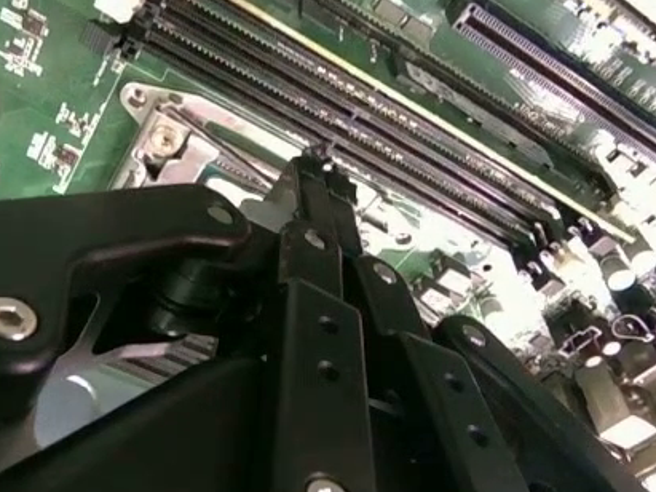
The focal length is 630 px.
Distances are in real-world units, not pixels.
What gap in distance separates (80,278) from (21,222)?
0.011 metres

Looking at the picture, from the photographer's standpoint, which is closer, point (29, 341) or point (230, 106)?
point (29, 341)

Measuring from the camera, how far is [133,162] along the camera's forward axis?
0.591 feet

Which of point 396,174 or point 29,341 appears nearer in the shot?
point 29,341

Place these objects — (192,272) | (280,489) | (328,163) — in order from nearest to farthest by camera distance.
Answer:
(280,489), (192,272), (328,163)

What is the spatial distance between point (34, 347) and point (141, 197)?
0.040 m

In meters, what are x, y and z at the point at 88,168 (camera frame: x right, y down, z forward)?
(-0.074, -0.024, 0.187)

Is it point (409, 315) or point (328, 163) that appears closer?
point (409, 315)

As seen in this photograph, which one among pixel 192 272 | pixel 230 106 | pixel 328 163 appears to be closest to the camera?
pixel 192 272

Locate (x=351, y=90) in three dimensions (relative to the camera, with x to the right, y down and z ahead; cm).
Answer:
(0.6, -4.3, 17.4)

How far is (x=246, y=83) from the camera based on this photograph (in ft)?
0.549

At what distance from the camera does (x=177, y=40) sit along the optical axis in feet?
0.529

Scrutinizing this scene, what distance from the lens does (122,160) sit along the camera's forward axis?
185 millimetres

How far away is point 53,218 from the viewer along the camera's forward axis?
0.281ft

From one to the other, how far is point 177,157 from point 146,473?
126mm

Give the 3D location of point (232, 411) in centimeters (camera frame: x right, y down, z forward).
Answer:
(-1.2, 2.1, 7.9)

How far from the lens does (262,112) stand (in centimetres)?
17.4

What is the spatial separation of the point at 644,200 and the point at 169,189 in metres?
0.156

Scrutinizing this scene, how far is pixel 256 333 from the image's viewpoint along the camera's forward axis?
100mm

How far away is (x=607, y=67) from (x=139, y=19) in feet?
0.404

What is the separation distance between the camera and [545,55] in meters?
0.160

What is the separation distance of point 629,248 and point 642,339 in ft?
0.099

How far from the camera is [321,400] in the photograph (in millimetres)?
78
